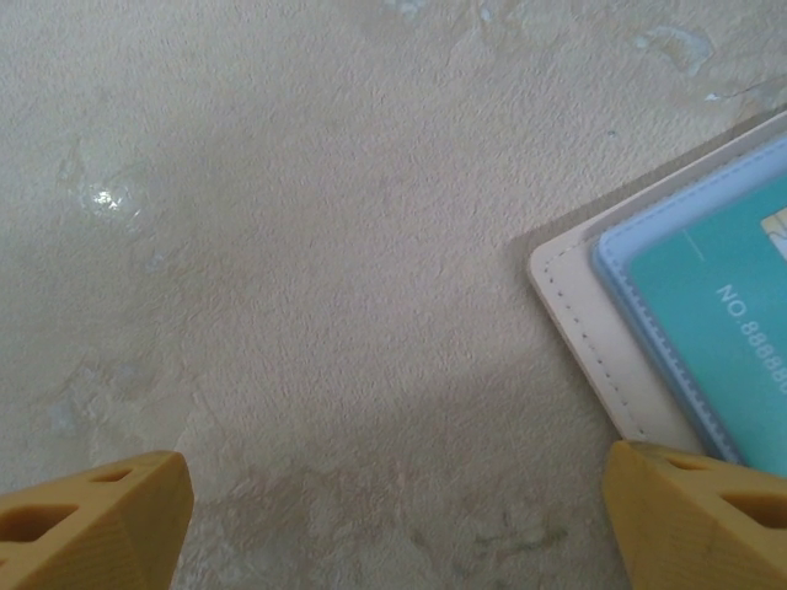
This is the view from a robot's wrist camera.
1. How far left or right, up or down, and forward or back must the fingertips move to reach the card holder seen at [578, 275]?
right 38 mm, up 31 mm and forward 21 mm
2. How far left or right, up or down, and forward or back must the fingertips move to reach the teal credit card?
right 56 mm, up 36 mm and forward 8 mm
